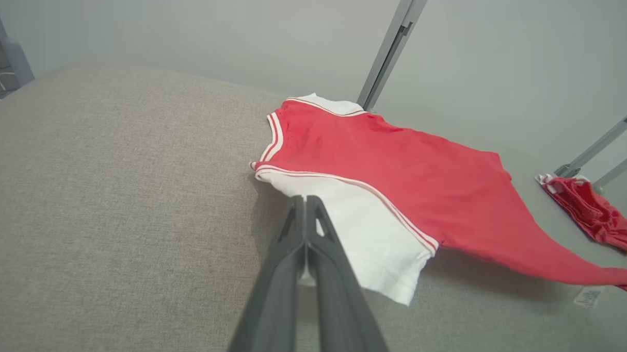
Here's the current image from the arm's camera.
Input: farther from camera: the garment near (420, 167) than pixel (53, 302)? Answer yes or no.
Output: Yes
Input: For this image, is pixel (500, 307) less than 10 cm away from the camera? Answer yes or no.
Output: No
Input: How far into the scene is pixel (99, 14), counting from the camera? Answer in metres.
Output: 0.613
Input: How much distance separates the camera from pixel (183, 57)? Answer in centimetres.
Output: 70.0
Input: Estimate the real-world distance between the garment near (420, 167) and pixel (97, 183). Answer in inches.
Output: 15.9
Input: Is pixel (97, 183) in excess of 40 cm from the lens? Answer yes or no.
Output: No
